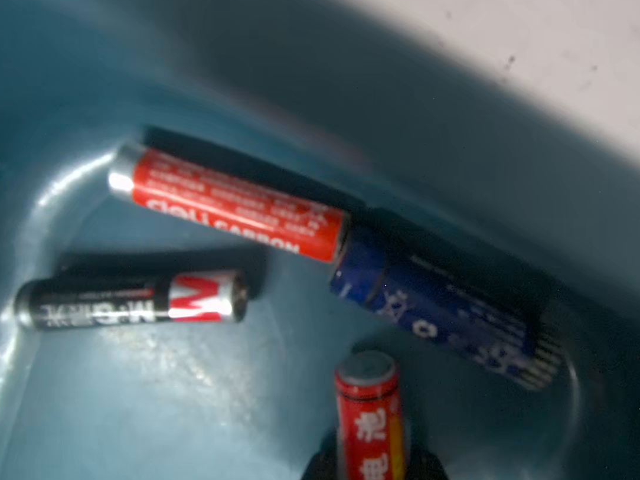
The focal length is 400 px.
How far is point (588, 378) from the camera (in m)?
0.090
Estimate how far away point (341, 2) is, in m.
0.072
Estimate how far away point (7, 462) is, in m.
0.089
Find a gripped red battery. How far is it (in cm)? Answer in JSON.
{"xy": [372, 474], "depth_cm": 8.2}
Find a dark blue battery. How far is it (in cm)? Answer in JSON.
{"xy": [446, 307], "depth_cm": 7.6}
